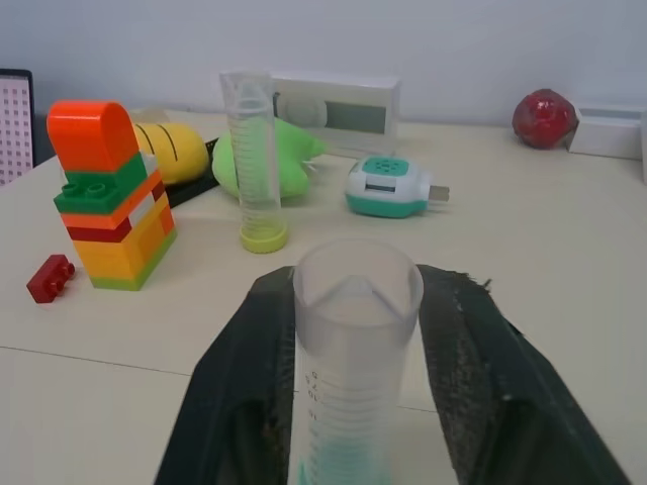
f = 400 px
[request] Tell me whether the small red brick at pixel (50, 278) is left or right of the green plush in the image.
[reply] left
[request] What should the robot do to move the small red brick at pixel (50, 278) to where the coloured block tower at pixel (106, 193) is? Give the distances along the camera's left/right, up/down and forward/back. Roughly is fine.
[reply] right by 5 centimeters, up by 5 centimeters and back by 3 centimeters
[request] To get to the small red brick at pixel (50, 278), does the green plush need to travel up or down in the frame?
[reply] down
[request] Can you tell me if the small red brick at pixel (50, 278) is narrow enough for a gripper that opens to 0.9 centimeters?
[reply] no
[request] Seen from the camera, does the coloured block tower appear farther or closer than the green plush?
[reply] closer
